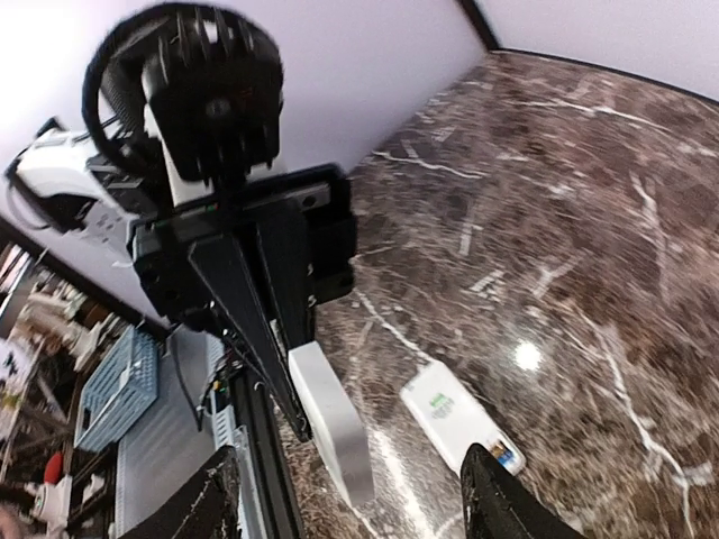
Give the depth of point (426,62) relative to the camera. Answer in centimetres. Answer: 71.3 centimetres
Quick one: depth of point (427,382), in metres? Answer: 0.359 metres
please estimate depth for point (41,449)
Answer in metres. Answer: 2.159 metres
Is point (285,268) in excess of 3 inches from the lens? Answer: Yes
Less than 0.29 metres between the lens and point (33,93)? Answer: No
